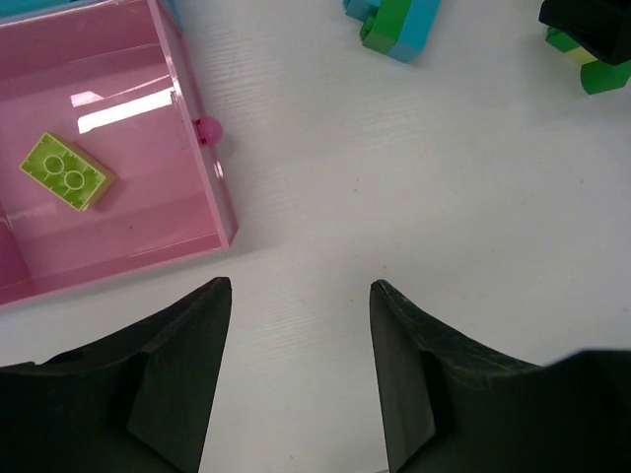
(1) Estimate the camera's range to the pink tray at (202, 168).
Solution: 220 mm
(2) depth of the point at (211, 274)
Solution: 307 mm
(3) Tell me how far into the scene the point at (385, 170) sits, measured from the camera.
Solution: 305 mm
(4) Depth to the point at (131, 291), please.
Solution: 303 mm
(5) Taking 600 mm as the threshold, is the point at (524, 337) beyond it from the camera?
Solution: no
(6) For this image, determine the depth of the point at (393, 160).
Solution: 304 mm
